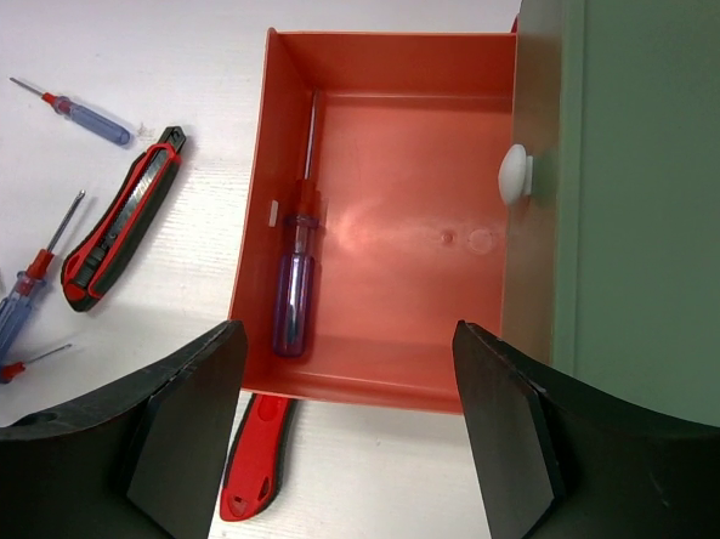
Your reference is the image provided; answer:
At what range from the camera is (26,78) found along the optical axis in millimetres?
401

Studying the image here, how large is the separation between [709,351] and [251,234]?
0.187 meters

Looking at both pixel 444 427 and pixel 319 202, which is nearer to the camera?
pixel 319 202

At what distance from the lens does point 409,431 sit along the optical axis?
33.3 cm

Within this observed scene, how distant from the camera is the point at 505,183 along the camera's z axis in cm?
16.7

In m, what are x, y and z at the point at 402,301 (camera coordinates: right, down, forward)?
(0.024, 0.018, 0.273)

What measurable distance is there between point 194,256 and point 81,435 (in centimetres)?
31.7

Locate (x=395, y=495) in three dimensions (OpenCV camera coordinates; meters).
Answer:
(0.024, 0.155, 0.327)

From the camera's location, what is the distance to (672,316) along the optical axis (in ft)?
0.412

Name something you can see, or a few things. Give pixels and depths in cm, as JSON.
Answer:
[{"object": "red-orange drawer", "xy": [381, 61], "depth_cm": 25.9}, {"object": "black-and-red knife", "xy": [126, 220], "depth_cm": 35.9}, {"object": "white knob", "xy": [514, 174], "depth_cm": 16.2}]

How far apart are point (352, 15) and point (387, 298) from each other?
24.9cm

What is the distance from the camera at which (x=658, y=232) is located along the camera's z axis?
12.9 centimetres

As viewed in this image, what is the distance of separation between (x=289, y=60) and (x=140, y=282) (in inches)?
8.23

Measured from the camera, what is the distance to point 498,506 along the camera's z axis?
0.106 m

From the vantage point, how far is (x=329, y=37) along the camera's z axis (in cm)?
24.4

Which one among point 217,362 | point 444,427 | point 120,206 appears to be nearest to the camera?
point 217,362

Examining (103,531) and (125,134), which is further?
(125,134)

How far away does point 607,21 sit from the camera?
0.457 ft
